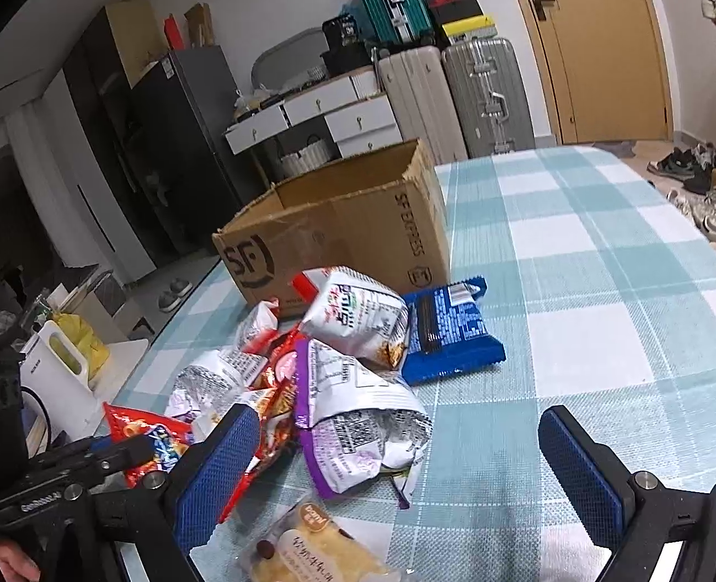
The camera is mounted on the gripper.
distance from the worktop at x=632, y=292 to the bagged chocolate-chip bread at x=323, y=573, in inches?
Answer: 12.1
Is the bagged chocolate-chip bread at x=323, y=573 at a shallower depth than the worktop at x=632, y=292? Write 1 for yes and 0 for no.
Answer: 1
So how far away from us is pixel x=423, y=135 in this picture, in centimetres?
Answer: 176.1
